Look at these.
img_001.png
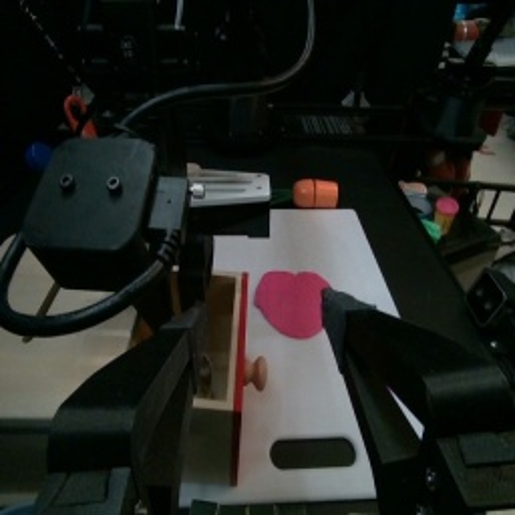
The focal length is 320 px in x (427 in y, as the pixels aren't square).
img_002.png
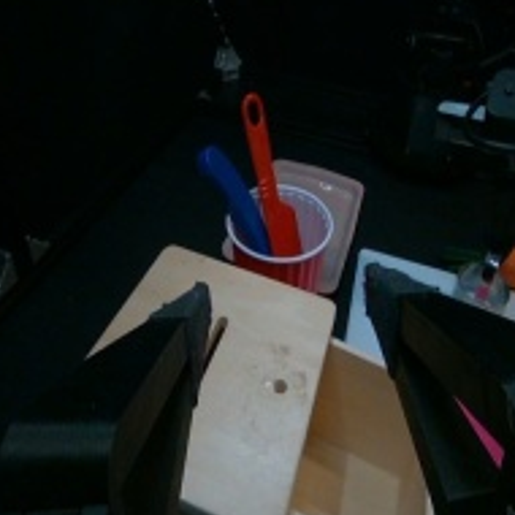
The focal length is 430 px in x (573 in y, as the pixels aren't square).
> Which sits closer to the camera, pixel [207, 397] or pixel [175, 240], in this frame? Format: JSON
{"estimate": "pixel [207, 397]"}
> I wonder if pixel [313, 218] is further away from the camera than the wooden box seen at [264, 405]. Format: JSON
{"estimate": true}
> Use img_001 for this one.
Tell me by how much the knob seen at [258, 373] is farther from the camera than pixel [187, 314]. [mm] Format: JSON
{"estimate_mm": 148}
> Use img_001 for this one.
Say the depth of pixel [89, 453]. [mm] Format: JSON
{"estimate_mm": 69}
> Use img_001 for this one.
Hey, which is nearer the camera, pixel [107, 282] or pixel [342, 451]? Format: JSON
{"estimate": "pixel [107, 282]"}
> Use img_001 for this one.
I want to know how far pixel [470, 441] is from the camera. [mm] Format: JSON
{"estimate_mm": 71}
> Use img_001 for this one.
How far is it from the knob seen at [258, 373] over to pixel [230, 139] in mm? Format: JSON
{"estimate_mm": 514}
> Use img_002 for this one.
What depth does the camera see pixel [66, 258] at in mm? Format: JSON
{"estimate_mm": 514}
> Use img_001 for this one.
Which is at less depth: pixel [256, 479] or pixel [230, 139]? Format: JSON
{"estimate": "pixel [256, 479]"}
